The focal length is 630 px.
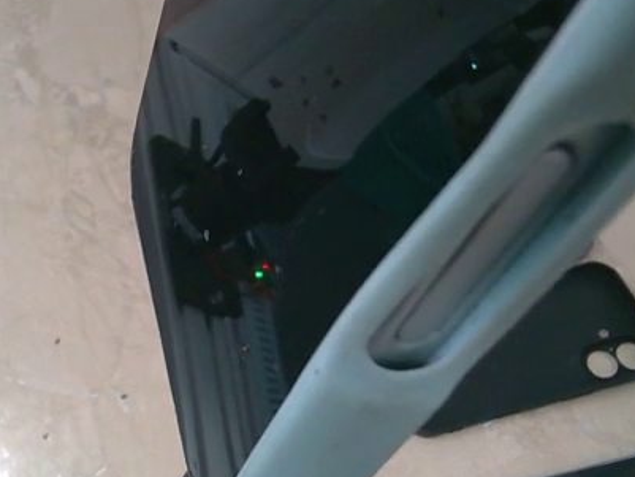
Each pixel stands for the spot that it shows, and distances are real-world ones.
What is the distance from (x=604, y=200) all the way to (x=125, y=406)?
34.5cm

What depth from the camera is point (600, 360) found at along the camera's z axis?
36.5 cm

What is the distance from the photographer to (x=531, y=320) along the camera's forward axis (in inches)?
14.75

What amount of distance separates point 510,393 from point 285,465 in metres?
0.318

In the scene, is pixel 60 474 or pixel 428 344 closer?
pixel 428 344

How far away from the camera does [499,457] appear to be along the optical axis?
1.103 feet

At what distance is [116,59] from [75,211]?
156 millimetres

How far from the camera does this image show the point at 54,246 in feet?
1.352

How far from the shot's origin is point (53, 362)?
365 millimetres

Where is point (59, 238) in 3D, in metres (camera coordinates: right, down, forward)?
(-0.179, 0.000, 0.415)

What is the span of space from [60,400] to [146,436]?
0.059m

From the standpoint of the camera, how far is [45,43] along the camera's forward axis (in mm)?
529

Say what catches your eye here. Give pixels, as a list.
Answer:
- screen (268, 217)

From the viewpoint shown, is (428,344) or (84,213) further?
(84,213)

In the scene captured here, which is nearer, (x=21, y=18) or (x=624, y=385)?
(x=624, y=385)

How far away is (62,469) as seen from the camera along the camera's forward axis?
0.329 m

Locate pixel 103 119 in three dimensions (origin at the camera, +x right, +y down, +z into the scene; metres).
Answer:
(-0.167, -0.093, 0.476)

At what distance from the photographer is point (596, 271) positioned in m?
0.391
